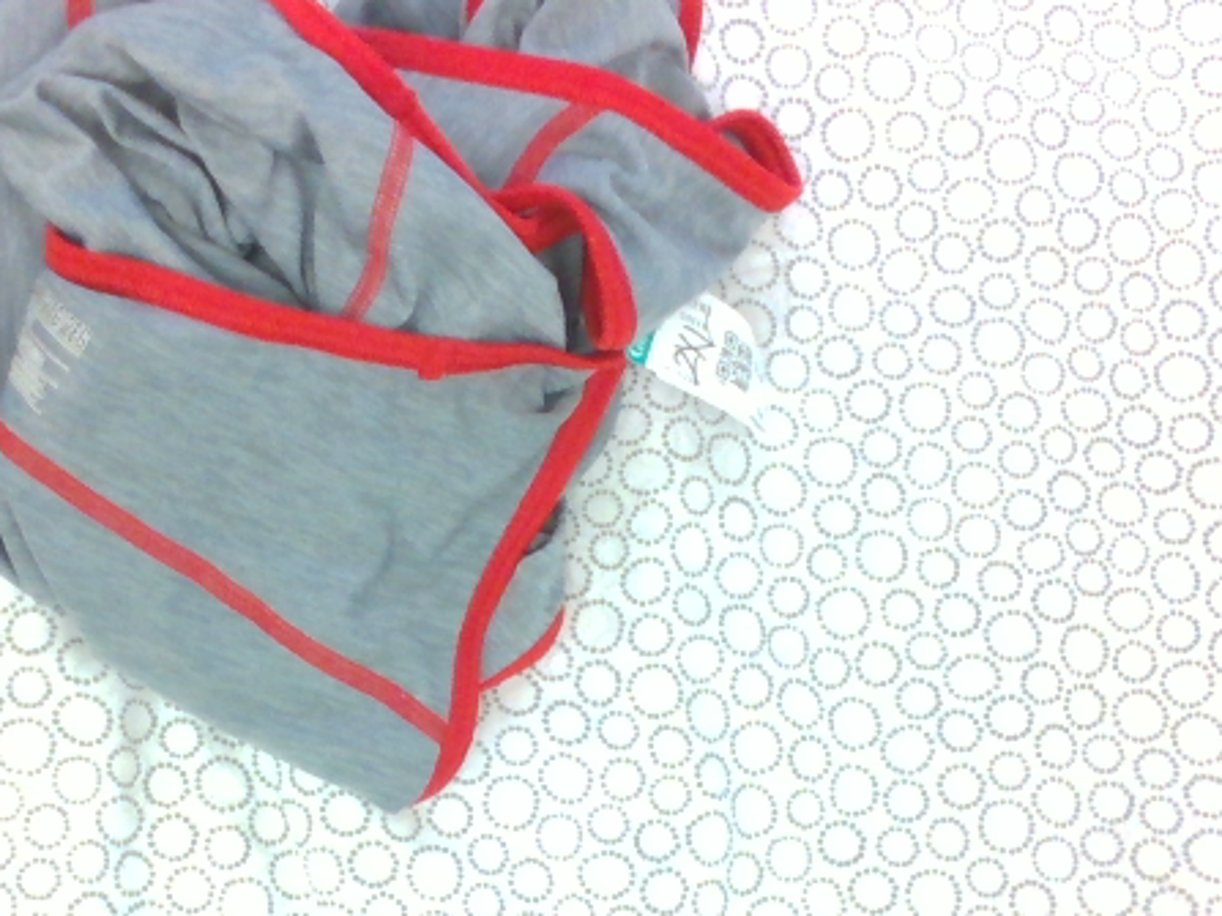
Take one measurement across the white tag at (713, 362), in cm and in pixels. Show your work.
Actual span ≈ 3.1 cm
Edge pixels: (695, 396), (739, 314)
Span in pixels = √((739 - 695)² + (396 - 314)²) = 93 px
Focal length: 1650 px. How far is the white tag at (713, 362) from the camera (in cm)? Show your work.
Depth = focal length · actual span / span in pixels = 1650 · 3.1 / 93 = 55.0 cm
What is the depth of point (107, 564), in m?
0.485
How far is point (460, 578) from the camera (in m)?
0.492
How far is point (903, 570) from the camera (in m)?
0.534
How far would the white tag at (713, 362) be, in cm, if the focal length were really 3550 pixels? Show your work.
Depth = focal length · actual span / span in pixels = 3550 · 3.1 / 93 = 118.3 cm
